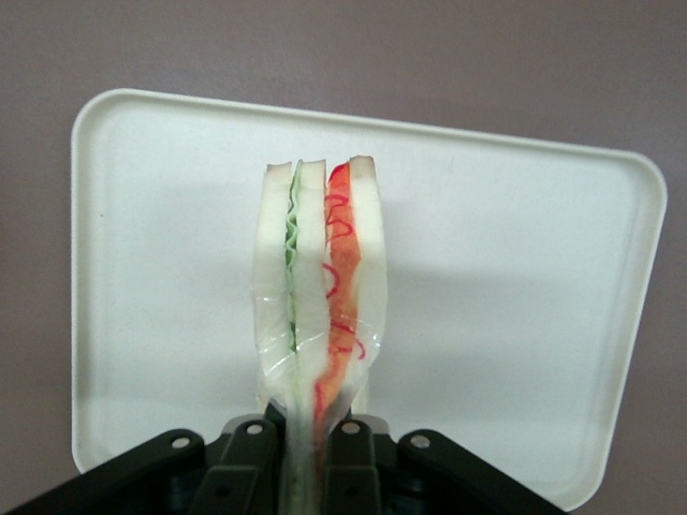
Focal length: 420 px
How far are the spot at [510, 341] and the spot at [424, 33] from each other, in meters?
0.217 m
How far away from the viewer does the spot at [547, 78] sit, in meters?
0.272 m
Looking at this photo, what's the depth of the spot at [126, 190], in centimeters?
26.2 cm
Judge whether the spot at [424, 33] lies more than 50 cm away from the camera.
no
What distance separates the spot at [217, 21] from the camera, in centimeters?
25.3 cm
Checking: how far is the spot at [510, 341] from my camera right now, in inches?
11.8 in
